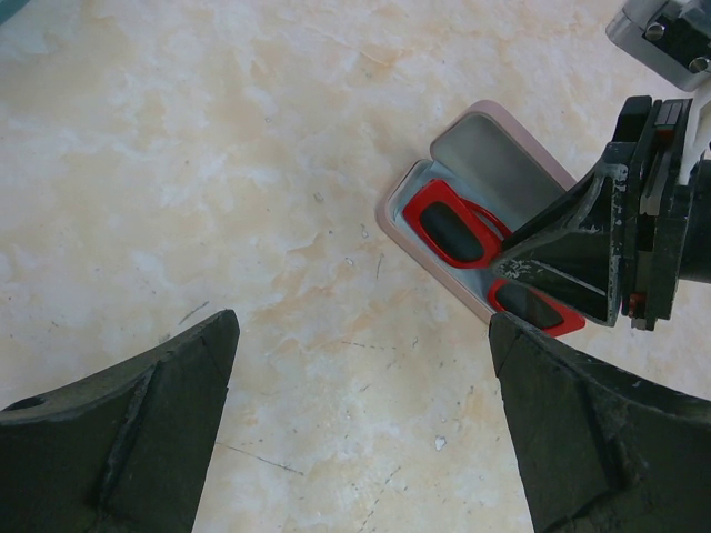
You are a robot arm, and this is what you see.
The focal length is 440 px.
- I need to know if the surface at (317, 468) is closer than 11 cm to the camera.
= no
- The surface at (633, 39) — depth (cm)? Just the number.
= 15.1
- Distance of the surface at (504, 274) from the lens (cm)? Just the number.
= 27.3
